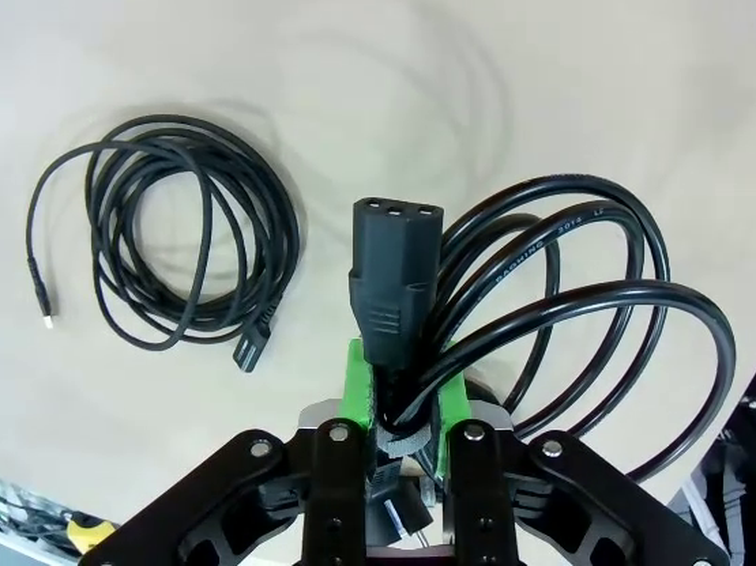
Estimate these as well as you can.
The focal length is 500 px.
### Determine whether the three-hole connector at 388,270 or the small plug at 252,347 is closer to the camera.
three-hole connector

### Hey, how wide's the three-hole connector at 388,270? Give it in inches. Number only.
0.9

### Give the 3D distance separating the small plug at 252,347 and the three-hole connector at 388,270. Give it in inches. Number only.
7.8

